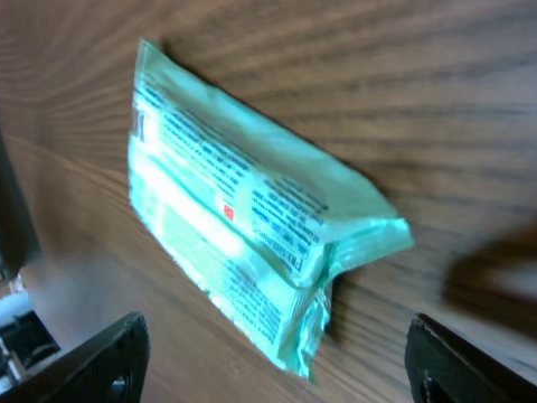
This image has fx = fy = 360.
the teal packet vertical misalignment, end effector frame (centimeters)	up 2
